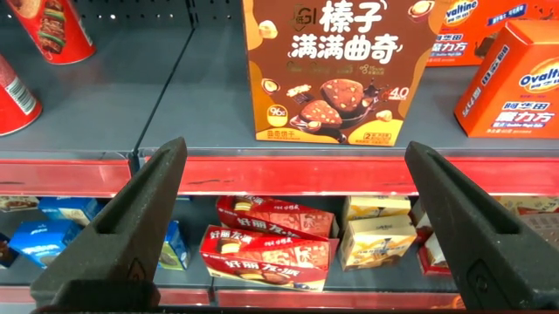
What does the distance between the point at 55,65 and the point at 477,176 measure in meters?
0.543

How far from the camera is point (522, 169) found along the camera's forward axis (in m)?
0.273

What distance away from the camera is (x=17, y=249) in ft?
1.712

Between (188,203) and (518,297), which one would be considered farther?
(188,203)

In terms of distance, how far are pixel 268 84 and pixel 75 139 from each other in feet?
0.729

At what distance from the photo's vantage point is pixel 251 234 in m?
0.539

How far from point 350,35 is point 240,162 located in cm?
14.9

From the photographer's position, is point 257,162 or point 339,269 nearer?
point 257,162

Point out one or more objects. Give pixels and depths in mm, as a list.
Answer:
- hazelnut box (337, 70): 217 mm

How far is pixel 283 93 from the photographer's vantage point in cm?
23.7

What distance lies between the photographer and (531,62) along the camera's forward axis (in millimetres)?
222

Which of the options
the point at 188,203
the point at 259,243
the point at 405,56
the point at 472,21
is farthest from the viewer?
the point at 188,203

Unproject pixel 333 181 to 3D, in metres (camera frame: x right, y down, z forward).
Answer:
(0.055, 0.025, 0.285)

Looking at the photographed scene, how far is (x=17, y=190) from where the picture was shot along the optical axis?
30.5 centimetres

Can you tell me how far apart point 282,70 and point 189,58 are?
0.242 metres

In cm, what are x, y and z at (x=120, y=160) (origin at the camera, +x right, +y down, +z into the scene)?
(-16.0, 0.4, 28.9)

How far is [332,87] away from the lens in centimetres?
22.9

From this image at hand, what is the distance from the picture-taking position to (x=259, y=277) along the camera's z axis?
56.0 centimetres
